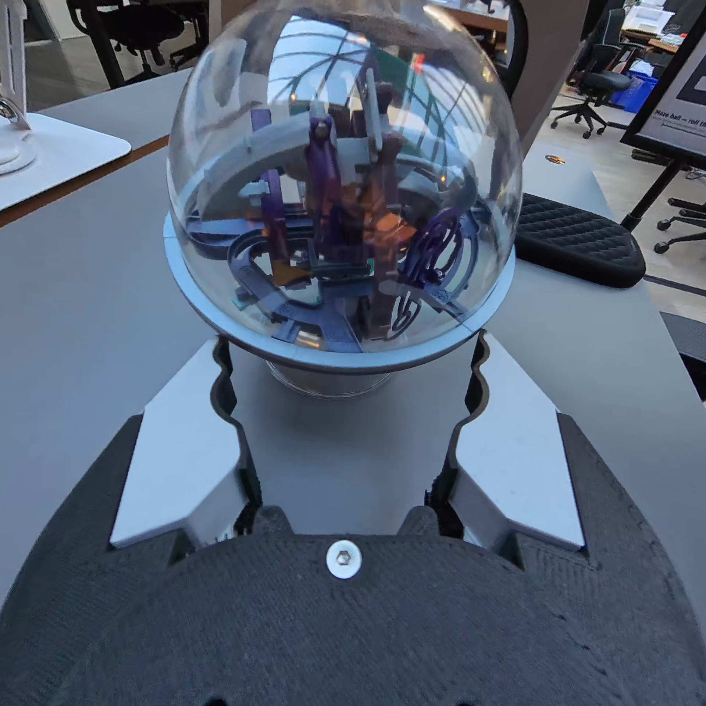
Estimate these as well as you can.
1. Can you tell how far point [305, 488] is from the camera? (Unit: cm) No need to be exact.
Roughly 16 centimetres from the viewpoint.
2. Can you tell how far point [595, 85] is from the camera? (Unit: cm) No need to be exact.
Roughly 307 centimetres from the viewpoint.
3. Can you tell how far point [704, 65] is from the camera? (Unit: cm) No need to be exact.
Roughly 57 centimetres from the viewpoint.
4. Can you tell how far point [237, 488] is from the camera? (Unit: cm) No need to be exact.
Roughly 7 centimetres from the viewpoint.
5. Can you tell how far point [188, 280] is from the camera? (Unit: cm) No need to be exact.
Roughly 11 centimetres from the viewpoint.
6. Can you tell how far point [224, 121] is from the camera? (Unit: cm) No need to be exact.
Roughly 9 centimetres from the viewpoint.
